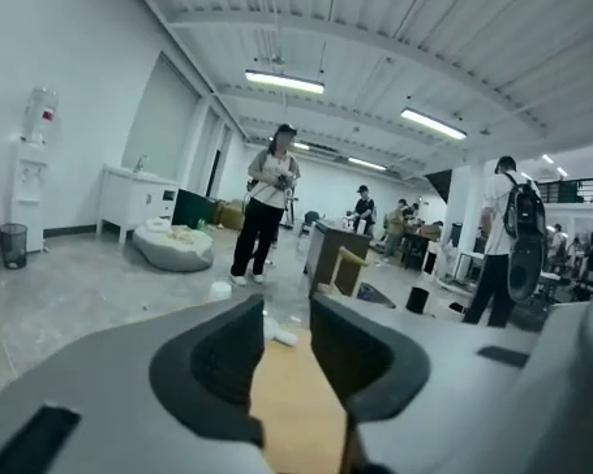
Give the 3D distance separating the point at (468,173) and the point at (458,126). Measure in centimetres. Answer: Roughly 151.8 centimetres
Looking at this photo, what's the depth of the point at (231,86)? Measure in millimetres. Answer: Roughly 3058 millimetres
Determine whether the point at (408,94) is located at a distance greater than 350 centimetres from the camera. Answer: No
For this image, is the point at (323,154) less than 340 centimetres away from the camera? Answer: No
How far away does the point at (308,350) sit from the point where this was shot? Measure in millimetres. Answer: Roughly 627 millimetres
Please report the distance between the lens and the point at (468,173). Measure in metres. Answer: Roughly 3.529 metres
